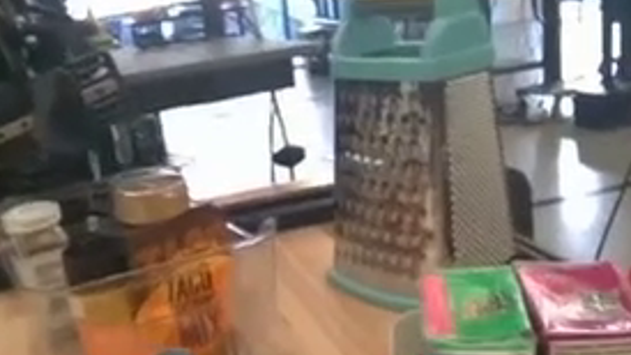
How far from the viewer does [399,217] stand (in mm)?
583

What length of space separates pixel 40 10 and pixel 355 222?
310 millimetres

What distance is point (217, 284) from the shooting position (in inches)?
18.74

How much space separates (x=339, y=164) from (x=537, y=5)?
4596mm

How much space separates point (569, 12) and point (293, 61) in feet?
13.623

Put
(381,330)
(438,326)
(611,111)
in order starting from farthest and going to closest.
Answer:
(611,111), (381,330), (438,326)

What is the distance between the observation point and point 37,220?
22.27 inches

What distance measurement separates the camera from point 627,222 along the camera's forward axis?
3057mm

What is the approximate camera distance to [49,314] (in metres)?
0.579

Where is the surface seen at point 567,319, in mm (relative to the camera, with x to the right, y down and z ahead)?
(97, 55, 294)

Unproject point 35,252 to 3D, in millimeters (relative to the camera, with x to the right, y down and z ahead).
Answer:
(-220, 58, 566)

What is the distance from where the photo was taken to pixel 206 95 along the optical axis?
117.2 centimetres

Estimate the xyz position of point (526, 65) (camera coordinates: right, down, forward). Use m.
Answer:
(1.317, -0.691, 4.946)

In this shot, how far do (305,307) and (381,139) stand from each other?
0.491 feet

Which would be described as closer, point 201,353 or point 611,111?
point 201,353

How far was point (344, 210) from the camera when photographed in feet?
2.069

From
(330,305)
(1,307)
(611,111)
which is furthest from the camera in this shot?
(611,111)

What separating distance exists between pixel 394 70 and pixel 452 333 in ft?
0.974

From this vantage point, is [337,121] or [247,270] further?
[337,121]

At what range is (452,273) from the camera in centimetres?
34.5

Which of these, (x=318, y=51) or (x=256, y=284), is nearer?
(x=256, y=284)

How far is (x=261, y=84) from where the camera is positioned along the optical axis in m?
1.206

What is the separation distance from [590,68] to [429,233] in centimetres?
466.8
